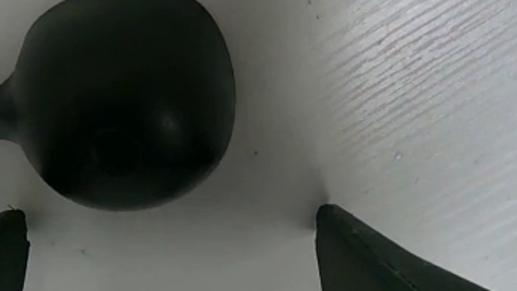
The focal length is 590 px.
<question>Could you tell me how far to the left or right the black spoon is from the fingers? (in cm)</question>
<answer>left 0.8 centimetres</answer>
